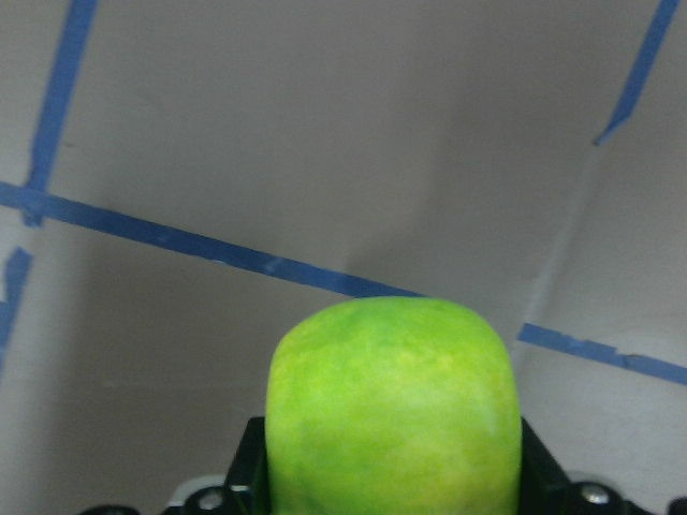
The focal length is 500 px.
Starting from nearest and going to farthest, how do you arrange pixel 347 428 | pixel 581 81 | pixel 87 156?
pixel 347 428 → pixel 87 156 → pixel 581 81

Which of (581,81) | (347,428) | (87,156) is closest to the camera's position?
(347,428)

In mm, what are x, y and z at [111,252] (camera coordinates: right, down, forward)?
(-100, -3, 212)

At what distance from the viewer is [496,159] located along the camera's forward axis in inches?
9.19

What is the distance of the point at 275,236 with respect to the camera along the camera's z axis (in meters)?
0.223

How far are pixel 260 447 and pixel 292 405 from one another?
0.050 feet

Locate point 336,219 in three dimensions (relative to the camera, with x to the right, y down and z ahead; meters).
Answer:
(-0.004, -0.018, 0.226)

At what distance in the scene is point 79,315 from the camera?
21.5 cm

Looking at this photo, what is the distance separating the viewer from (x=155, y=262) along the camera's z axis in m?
0.216

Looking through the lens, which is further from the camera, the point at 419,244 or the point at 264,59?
the point at 419,244

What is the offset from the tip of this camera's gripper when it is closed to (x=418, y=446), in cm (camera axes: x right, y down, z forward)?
(0.5, -1.1, -3.7)

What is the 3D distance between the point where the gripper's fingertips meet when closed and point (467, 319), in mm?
47

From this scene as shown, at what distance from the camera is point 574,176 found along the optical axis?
0.242 meters

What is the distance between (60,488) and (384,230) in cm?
19.1

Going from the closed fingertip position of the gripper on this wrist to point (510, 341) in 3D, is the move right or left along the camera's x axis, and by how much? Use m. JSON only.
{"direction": "right", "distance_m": 0.071}

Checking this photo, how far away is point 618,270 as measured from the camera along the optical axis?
0.257m

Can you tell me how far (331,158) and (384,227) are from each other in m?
0.040

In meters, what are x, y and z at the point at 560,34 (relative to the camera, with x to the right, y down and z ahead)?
(0.098, -0.103, 0.227)

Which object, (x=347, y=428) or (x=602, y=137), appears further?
(x=602, y=137)

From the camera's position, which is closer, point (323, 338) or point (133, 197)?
point (323, 338)

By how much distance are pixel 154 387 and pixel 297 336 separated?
0.112 metres

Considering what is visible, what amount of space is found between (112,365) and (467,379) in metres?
0.163

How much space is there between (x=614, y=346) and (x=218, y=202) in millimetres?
217

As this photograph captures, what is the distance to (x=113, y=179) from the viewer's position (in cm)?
20.6

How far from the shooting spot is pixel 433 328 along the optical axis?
0.141 metres

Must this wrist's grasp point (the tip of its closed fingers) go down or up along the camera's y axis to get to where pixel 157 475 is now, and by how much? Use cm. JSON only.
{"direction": "down", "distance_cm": 4.5}

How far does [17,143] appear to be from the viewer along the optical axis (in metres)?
0.198
